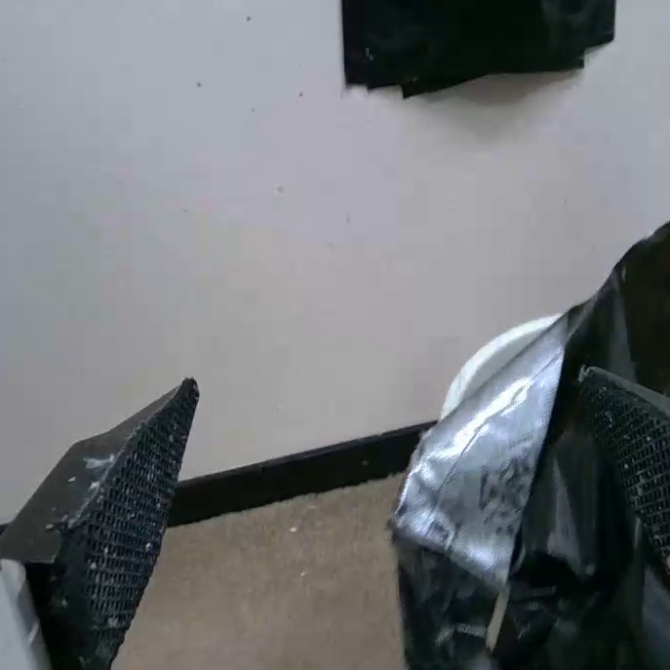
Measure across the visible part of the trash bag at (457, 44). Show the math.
Real size ≈ 29.2 cm
Opposite edges: (344, 44), (600, 44)
Size in pixels = 600 - 344 = 256 px
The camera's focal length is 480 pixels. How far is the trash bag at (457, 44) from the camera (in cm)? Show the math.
Distance = focal length · real size / size in pixels = 480 · 29.2 / 256 = 54.8 cm
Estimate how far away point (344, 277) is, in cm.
59.1
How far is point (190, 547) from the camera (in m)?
0.652
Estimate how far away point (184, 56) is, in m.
0.490
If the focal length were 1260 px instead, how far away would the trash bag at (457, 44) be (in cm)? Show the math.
Distance = focal length · real size / size in pixels = 1260 · 29.2 / 256 = 143.7 cm
